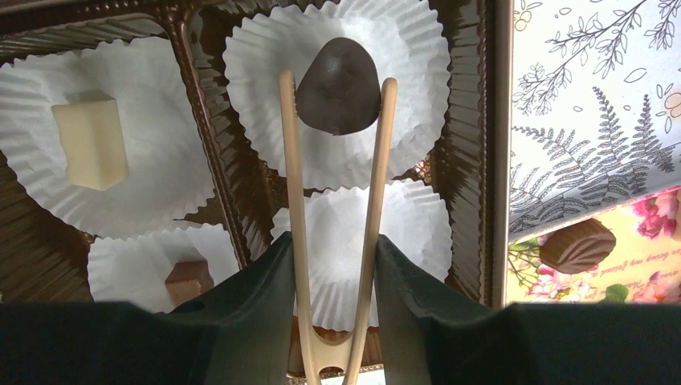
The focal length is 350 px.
Query: Someone who gets it right says the white paper cup near <128, 72> is on which side of the gripper in the camera view, right or left?
Result: Left
Query: For someone standing behind the camera and looking the same way, is the flower-patterned tray near <597, 96> to their left or right?
Result: Right
Query: Would cropping away the right half of this picture keep the part of the flower-patterned tray near <597, 96> in view?
Result: No
Query: Which half of the frame is the better place to drop a tool that must not touch the white paper cup near <128, 72>, right or left?
Result: Right
